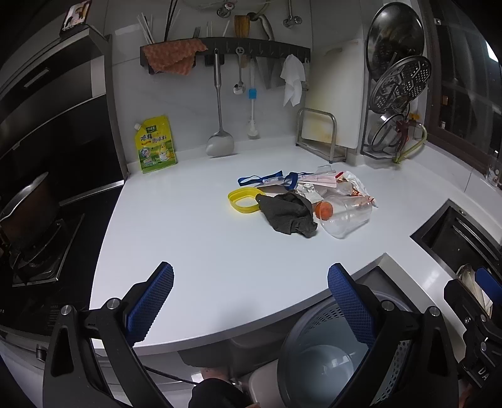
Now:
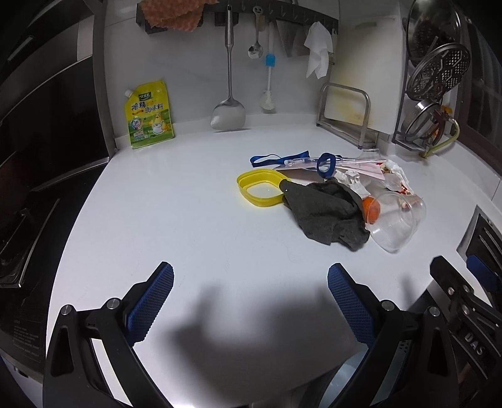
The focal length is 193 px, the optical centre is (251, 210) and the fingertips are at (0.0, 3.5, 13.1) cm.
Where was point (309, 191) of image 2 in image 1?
[274, 200]
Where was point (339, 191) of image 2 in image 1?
[295, 198]
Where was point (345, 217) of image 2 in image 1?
[299, 215]
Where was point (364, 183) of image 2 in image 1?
[320, 191]
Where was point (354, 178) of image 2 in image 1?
[310, 188]
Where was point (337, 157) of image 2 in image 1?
[300, 174]
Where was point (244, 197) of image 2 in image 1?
[233, 208]
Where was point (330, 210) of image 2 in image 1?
[288, 212]
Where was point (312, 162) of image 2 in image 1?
[284, 179]
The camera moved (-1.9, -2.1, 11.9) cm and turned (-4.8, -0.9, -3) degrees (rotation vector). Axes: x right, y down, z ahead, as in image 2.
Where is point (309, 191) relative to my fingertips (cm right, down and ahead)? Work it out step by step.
In image 1: (274, 200)
Lens distortion: small
With the camera's turn undone = (274, 200) rotated by (4.8, 0.9, 3) degrees = (278, 185)
Disparity in x = 278 - 309 = -31 px
Pixels from centre = 278 - 251 = 27 px
Depth = (focal length * move right - pixels from centre * move ahead) / disparity = (193 * (-1.9) - 27 * 11.9) / (-31) = (-366.7 - 321.3) / (-31) = -688 / (-31) = 22.2 cm
Right of the camera ≈ 6.9 cm
Down from the camera ≈ -2.2 cm
Offset = (right, down, depth) - fingertips = (6.9, -2.2, 22.2) - (0.0, 3.5, 13.1) = (6.9, -5.7, 9.1) cm
Between the fingers? no
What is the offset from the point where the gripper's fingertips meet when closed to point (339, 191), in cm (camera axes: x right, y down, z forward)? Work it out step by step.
In image 1: (295, 198)
Lens distortion: too large to triangulate
Depth ≈ 20.7 cm
Right of the camera ≈ 10.2 cm
Down from the camera ≈ -2.2 cm
Offset = (right, down, depth) - fingertips = (10.2, -2.2, 20.7) - (0.0, 3.5, 13.1) = (10.2, -5.7, 7.6) cm
Between the fingers? no
